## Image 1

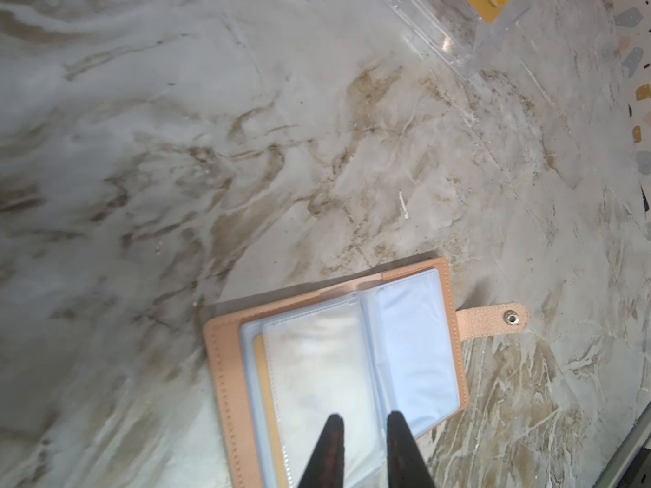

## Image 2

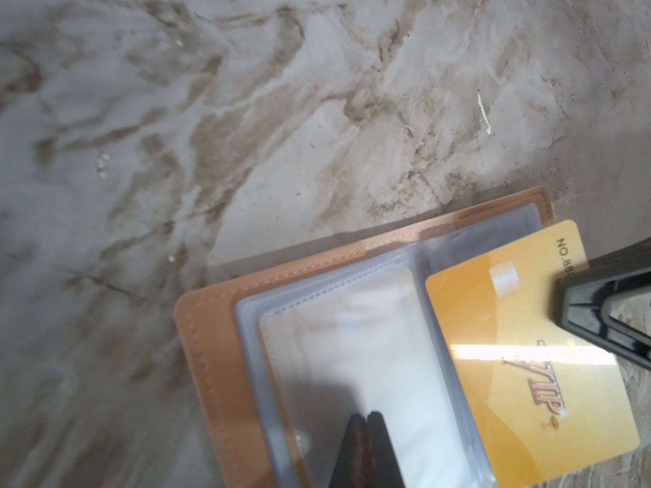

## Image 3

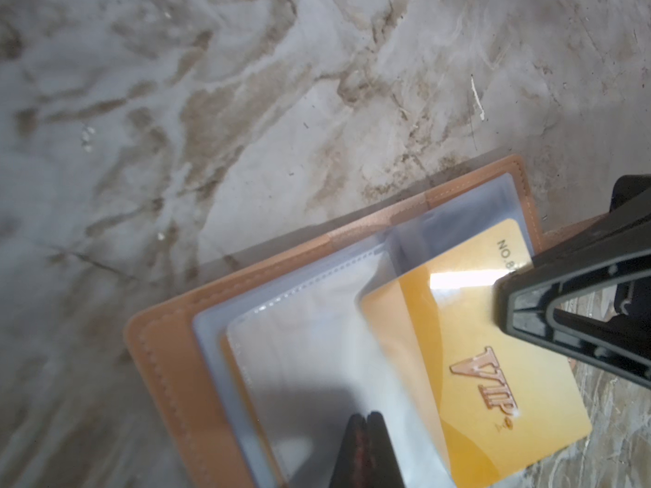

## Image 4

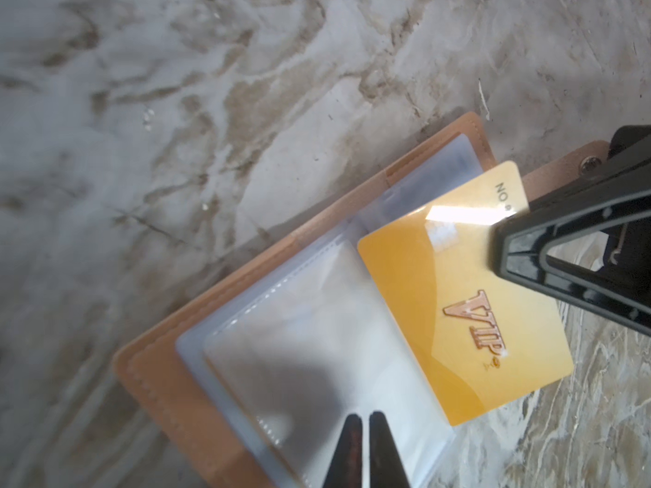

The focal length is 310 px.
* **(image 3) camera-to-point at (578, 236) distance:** 9 cm
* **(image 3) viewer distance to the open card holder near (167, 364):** 9 cm
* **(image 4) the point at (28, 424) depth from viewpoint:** 9 cm
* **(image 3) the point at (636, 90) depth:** 20 cm
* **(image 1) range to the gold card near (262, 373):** 15 cm
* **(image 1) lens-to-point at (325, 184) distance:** 19 cm
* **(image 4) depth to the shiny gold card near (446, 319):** 10 cm
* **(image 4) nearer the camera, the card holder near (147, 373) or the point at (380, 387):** The card holder near (147, 373)
